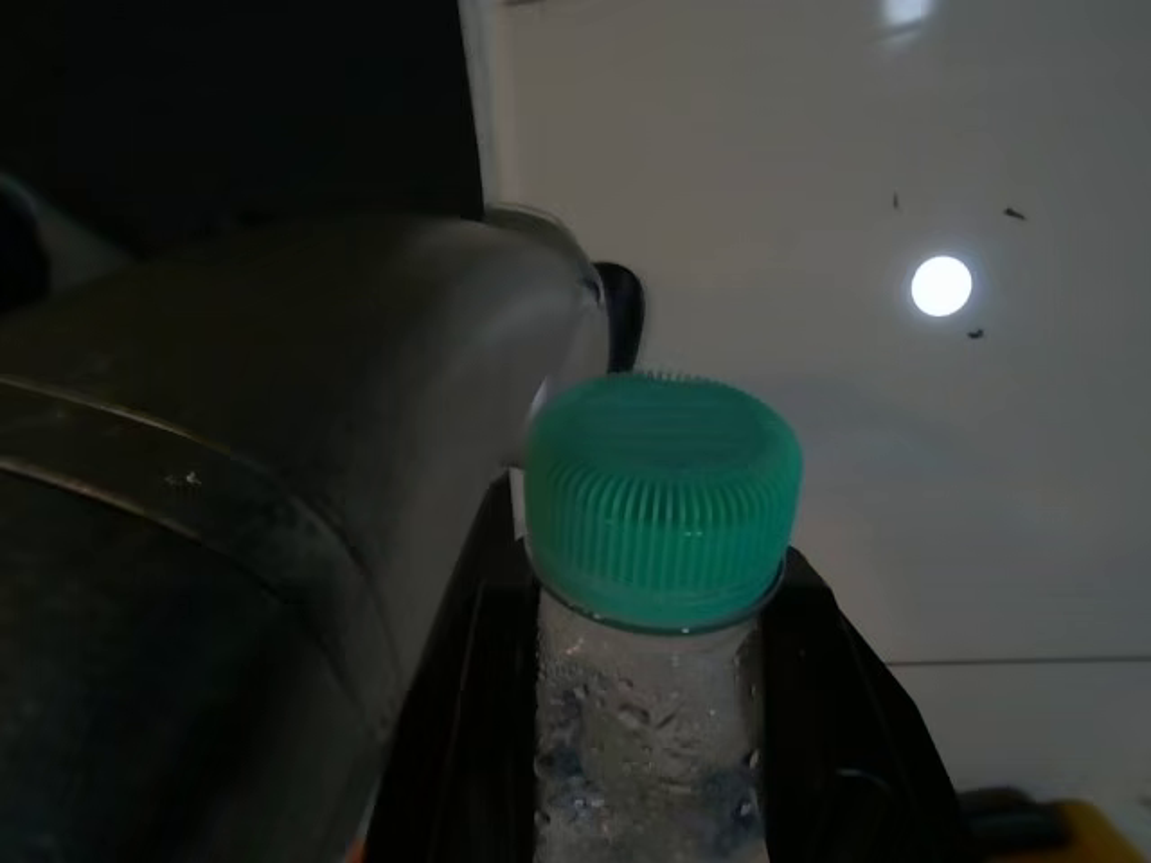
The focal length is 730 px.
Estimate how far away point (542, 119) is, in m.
0.62
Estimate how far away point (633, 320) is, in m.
0.62
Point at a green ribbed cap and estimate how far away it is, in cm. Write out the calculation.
Pixel: (660, 480)
Edges: (526, 490), (793, 515)
Size in pixels = sqrt((793 - 526)^2 + (515 - 490)^2) = 268 px
Actual size ≈ 2.7 cm
Depth = focal length * actual size / size in pixels = 730 * 2.7 / 268 = 7.4 cm
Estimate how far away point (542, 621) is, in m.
0.08
